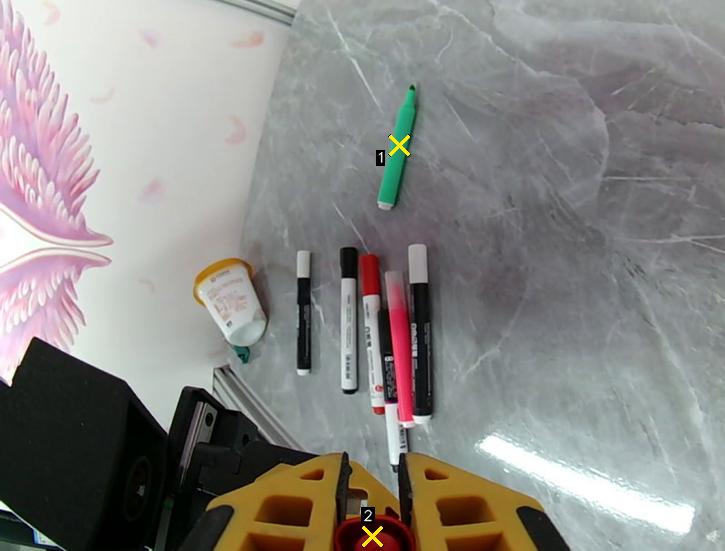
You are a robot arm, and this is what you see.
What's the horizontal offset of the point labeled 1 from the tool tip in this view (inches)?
1 in right
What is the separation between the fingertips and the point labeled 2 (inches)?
Roughly 1 in
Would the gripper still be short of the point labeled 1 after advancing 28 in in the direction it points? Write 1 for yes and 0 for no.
0
